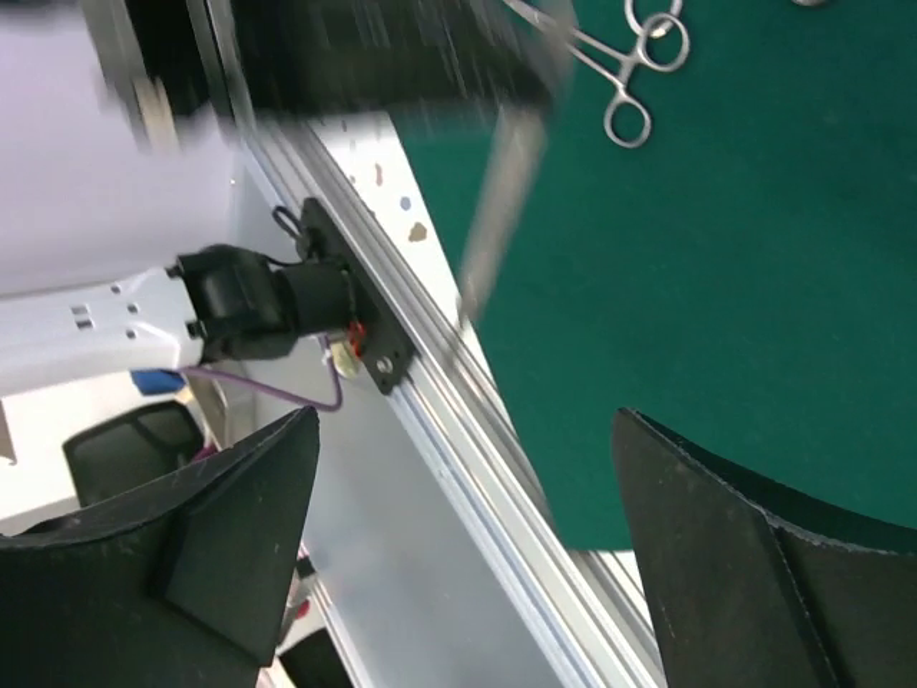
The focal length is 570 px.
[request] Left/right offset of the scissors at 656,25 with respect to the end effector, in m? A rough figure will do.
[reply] 0.08 to the right
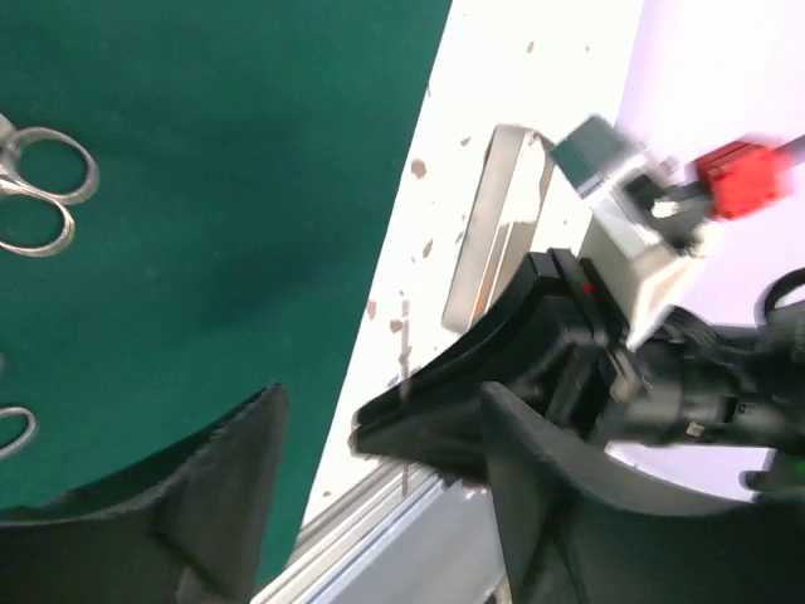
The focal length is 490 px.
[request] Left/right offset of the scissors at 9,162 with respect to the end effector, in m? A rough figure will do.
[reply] 0.14 to the left
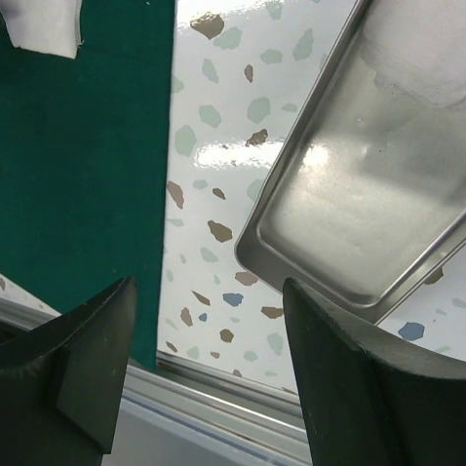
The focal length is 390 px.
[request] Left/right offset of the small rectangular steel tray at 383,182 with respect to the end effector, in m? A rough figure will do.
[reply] 0.09 to the right
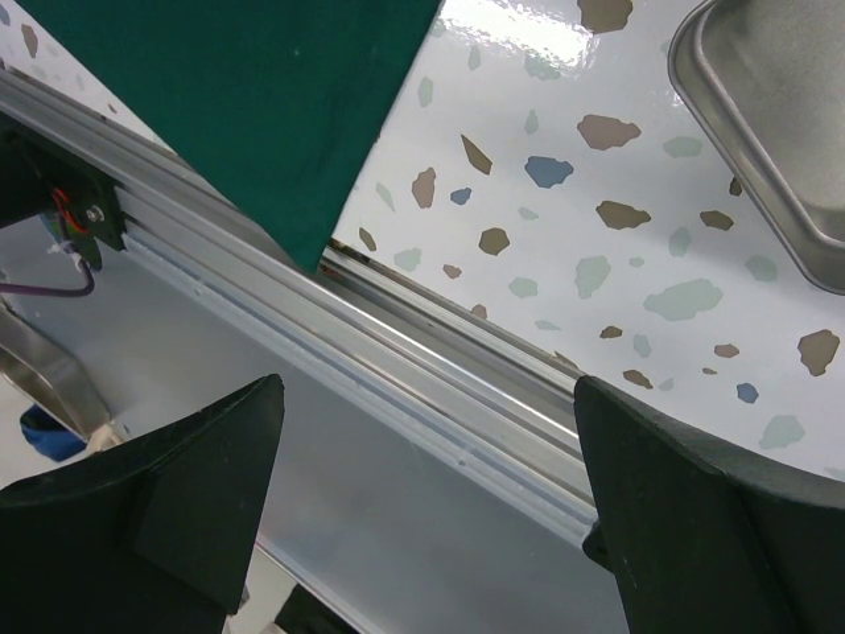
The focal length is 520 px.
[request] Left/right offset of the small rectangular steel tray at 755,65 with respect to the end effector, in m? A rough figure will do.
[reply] 0.09 to the right
